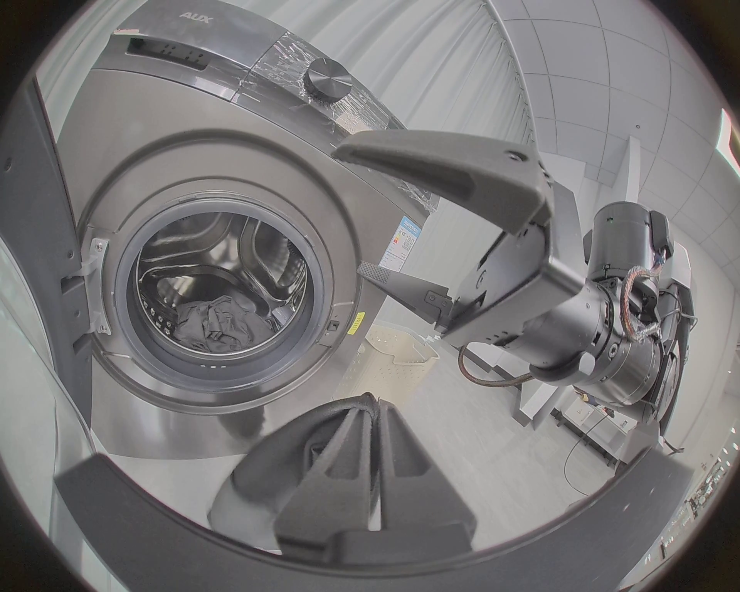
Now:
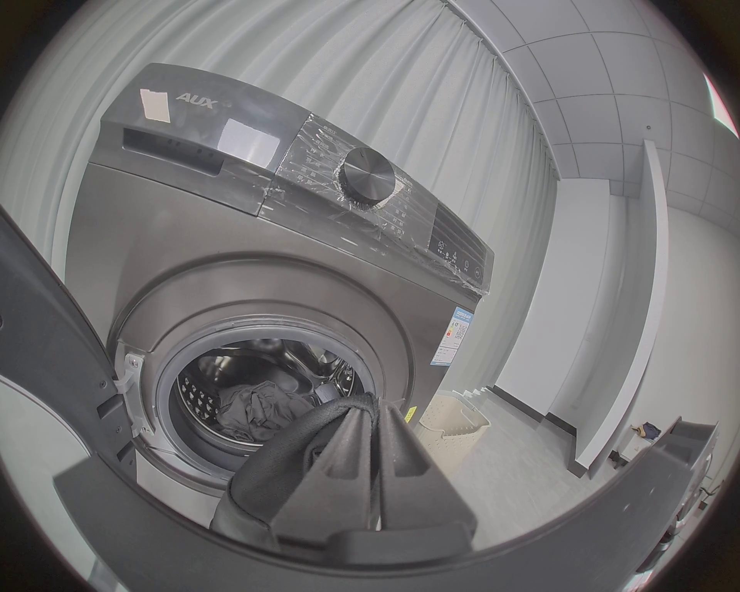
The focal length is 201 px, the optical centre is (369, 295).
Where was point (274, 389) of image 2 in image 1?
[231, 304]
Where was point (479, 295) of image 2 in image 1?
[427, 210]
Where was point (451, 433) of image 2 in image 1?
[403, 366]
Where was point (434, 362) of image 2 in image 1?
[380, 267]
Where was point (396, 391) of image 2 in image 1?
[345, 293]
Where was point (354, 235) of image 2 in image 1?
[310, 126]
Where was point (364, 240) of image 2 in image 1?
[319, 131]
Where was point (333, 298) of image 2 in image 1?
[287, 181]
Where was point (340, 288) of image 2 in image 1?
[294, 173]
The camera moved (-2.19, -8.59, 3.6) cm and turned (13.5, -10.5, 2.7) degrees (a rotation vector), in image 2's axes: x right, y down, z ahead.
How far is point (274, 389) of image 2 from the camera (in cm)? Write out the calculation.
Same point in image 1: (231, 304)
Lens distortion: too large to triangulate
Estimated depth ~ 41.9 cm
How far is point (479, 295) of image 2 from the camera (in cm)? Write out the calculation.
Same point in image 1: (427, 210)
Lens distortion: too large to triangulate
Estimated depth ~ 33.9 cm
